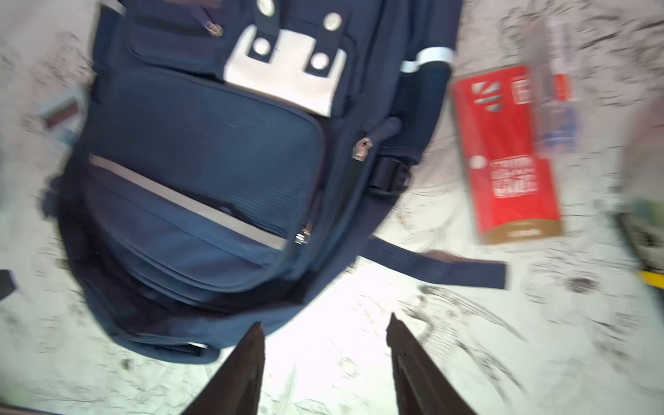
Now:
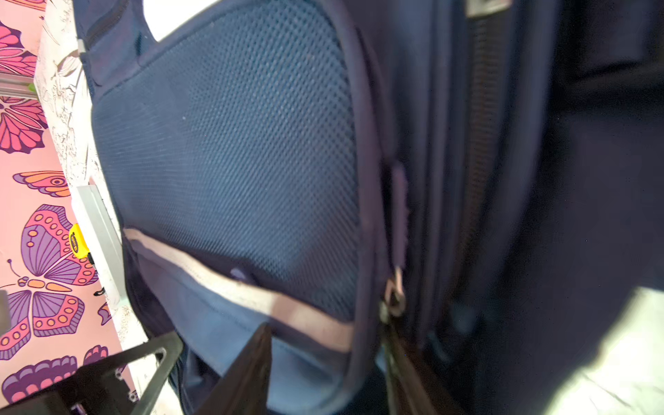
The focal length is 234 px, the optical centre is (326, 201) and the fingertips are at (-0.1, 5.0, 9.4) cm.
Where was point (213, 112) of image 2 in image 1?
[248, 132]
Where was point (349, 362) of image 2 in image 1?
[277, 256]
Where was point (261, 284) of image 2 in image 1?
[238, 218]
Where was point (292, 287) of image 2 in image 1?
[256, 222]
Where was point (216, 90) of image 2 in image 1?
[257, 127]
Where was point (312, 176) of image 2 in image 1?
[289, 181]
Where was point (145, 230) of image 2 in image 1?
[127, 166]
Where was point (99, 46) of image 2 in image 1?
[154, 34]
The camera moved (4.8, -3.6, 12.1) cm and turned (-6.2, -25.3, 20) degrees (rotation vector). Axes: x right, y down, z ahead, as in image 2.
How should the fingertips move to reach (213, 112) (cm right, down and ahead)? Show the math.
Match in image 1: (248, 132)
Lens distortion: small
Corrected for the turn = (248, 132) rotated by (6.2, 25.3, -20) degrees = (329, 122)
Shift in x = 329 − 213 = 116 px
Pixels from centre = 329 − 326 = 3 px
Depth = (focal length × move right − pixels from centre × move ahead) / shift = (234 × 4.8 − 3 × 12.1) / 116 = (1123.2 − 36.3) / 116 = 1086.9 / 116 = 9.4 cm
Right of the camera ≈ -4.5 cm
Down from the camera ≈ -3.3 cm
From the fingertips = (right, down, depth) − fingertips = (-4.5, -3.3, 9.4) − (-0.1, 5.0, 9.4) = (-4.4, -8.3, 0.0) cm
Would the fingertips close on that exact spot? no
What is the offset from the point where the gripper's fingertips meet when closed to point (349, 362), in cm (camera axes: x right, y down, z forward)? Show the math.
Match in image 1: (277, 256)
Lens distortion: small
Corrected for the turn = (277, 256) rotated by (6.2, 25.3, -20) degrees = (398, 226)
Shift in y = 226 − 362 = -136 px
Pixels from centre = 226 − 201 = 25 px
Depth = (focal length × move down − pixels from centre × move ahead) / shift = (234 × (-3.6) − 25 × 12.1) / (-136) = (-842.4 − 302.5) / (-136) = -1144.9 / (-136) = 8.4 cm
Right of the camera ≈ 0.8 cm
Down from the camera ≈ 5.4 cm
From the fingertips = (right, down, depth) − fingertips = (0.8, 5.4, 8.4) − (-0.1, 5.0, 9.4) = (0.9, 0.4, -1.0) cm
Would the fingertips close on that exact spot? yes
